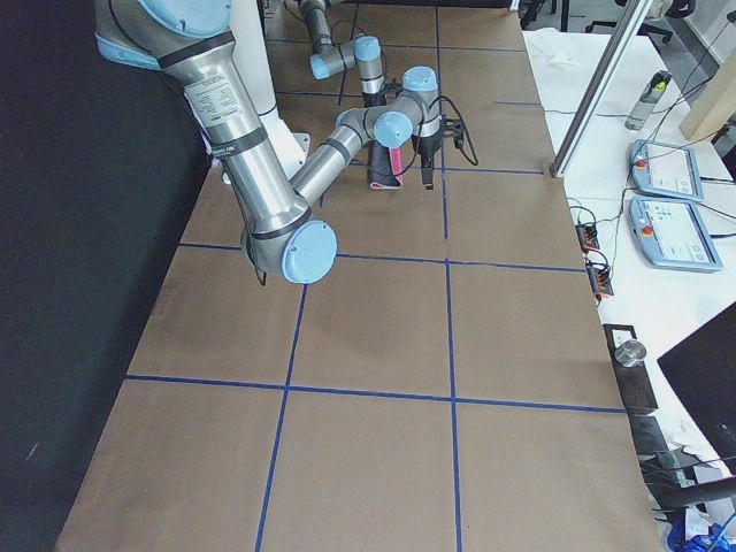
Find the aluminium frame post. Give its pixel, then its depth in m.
(598, 101), 1.185 m
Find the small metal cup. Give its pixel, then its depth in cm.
(627, 353), 108.3 cm
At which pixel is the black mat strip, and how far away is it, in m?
(638, 395), 1.052 m
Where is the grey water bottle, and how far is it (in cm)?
(653, 91), 165.0 cm
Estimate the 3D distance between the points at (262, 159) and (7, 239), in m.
0.49
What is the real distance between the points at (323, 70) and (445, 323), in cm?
91.1
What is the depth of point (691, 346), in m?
0.91
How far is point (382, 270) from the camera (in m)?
1.22
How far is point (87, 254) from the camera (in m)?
0.99
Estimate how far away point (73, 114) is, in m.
0.88
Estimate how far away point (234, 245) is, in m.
1.27
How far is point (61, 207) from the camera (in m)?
0.88
